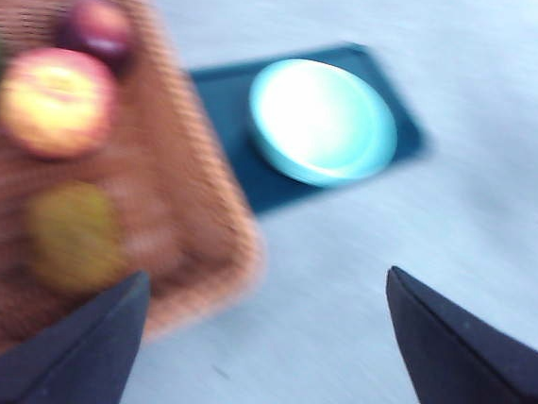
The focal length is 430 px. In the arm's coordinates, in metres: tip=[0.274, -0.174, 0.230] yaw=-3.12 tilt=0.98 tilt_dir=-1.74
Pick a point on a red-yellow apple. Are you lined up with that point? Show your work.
Red-yellow apple: pixel (56, 103)
Where the gripper would land, going straight down: (187, 390)
Gap right in the image ≈ -0.110 m
Gap up in the image ≈ 0.149 m
Image right, in the arm's axes = (cos(yaw), sin(yaw)) = (cos(-3.12), sin(-3.12)) = (-1.000, -0.022)
Image up, in the arm's axes = (-sin(yaw), cos(yaw)) = (0.022, -1.000)
Move = gap right × image right + gap up × image up = -0.110 × (-1.000, -0.022) + 0.149 × (0.022, -1.000) = (0.113, -0.147) m
New position = tip + move = (0.274, -0.174) + (0.113, -0.147) = (0.387, -0.321) m
Length of the move = √(0.113² + (-0.147)²) = 0.185 m
Lined up (within 0.02 m)? 0.185 ≥ 0.02, so no
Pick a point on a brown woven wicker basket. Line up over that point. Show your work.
Brown woven wicker basket: pixel (197, 207)
Where the gripper would land, going straight down: (187, 390)
Gap right in the image ≈ -0.011 m (measured parallel to the ground, though from here the point appears right of the landing spot)
Gap up in the image ≈ 0.115 m
Image right, in the arm's axes = (cos(yaw), sin(yaw)) = (cos(-3.12), sin(-3.12)) = (-1.000, -0.022)
Image up, in the arm's axes = (-sin(yaw), cos(yaw)) = (0.022, -1.000)
Move = gap right × image right + gap up × image up = -0.011 × (-1.000, -0.022) + 0.115 × (0.022, -1.000) = (0.014, -0.115) m
New position = tip + move = (0.274, -0.174) + (0.014, -0.115) = (0.288, -0.289) m
Length of the move = √(0.014² + (-0.115)²) = 0.116 m
Lined up before the move (within 0.02 m)? 0.116 ≥ 0.02, so no
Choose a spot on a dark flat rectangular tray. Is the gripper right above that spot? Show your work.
Dark flat rectangular tray: pixel (226, 92)
Where the gripper would land, going straight down: (187, 390)
Gap right in the image ≈ 0.008 m
Gap up in the image ≈ 0.261 m
Image right, in the arm's axes = (cos(yaw), sin(yaw)) = (cos(-3.12), sin(-3.12)) = (-1.000, -0.022)
Image up, in the arm's axes = (-sin(yaw), cos(yaw)) = (0.022, -1.000)
Move = gap right × image right + gap up × image up = 0.008 × (-1.000, -0.022) + 0.261 × (0.022, -1.000) = (-0.002, -0.261) m
New position = tip + move = (0.274, -0.174) + (-0.002, -0.261) = (0.272, -0.435) m
Length of the move = √((-0.002)² + (-0.261)²) = 0.261 m
Lined up (within 0.02 m)? 0.261 ≥ 0.02, so no
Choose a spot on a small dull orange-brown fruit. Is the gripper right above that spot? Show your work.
Small dull orange-brown fruit: pixel (75, 235)
Where the gripper would land, going straight down: (187, 390)
Gap right in the image ≈ -0.082 m
Gap up in the image ≈ 0.073 m
Image right, in the arm's axes = (cos(yaw), sin(yaw)) = (cos(-3.12), sin(-3.12)) = (-1.000, -0.022)
Image up, in the arm's axes = (-sin(yaw), cos(yaw)) = (0.022, -1.000)
Move = gap right × image right + gap up × image up = -0.082 × (-1.000, -0.022) + 0.073 × (0.022, -1.000) = (0.084, -0.071) m
New position = tip + move = (0.274, -0.174) + (0.084, -0.071) = (0.358, -0.245) m
Length of the move = √(0.084² + (-0.071)²) = 0.110 m
Lined up (within 0.02 m)? 0.110 ≥ 0.02, so no
